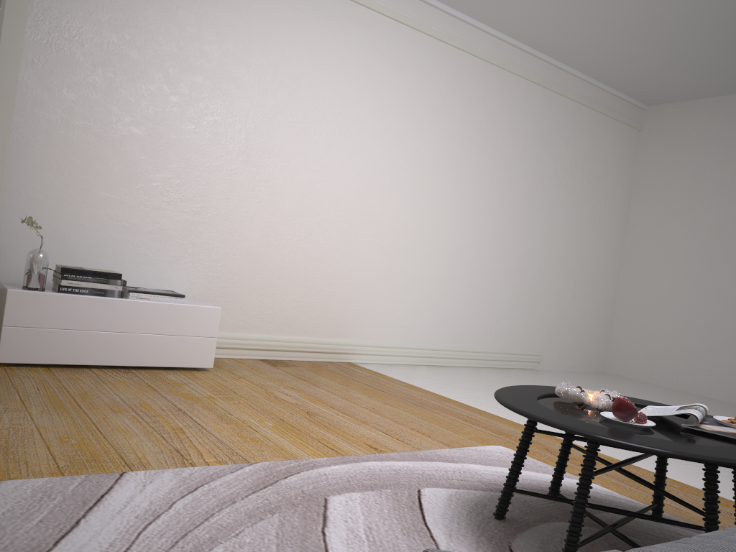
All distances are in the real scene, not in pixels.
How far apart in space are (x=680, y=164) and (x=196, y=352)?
5.73 metres

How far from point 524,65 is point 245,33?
9.71 ft

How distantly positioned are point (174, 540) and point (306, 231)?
3.50 m

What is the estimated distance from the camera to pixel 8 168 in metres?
3.79

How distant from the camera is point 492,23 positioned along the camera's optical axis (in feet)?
19.2

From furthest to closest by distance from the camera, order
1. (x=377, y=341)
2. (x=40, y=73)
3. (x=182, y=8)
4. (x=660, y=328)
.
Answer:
1. (x=660, y=328)
2. (x=377, y=341)
3. (x=182, y=8)
4. (x=40, y=73)

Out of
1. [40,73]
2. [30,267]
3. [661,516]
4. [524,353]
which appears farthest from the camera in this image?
[524,353]

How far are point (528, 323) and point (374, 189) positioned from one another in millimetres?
2414

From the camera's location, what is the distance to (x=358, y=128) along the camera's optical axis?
17.2 ft

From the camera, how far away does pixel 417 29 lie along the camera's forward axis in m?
5.49

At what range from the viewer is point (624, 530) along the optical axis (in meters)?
2.26

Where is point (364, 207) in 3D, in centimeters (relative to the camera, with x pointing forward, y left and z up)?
(534, 25, 58)

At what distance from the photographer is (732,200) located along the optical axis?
263 inches

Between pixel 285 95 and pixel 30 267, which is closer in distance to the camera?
pixel 30 267

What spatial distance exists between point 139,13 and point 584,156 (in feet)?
15.6

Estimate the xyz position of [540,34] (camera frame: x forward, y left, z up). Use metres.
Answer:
(5.95, -1.37, 2.26)

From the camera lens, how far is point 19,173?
382cm

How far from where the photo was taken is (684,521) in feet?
8.07

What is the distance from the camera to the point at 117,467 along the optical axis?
2.20 m

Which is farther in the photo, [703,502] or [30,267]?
[30,267]

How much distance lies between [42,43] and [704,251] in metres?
6.34

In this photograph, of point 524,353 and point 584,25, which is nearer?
point 584,25

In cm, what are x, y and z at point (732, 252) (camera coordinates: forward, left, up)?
(661, -352, 25)
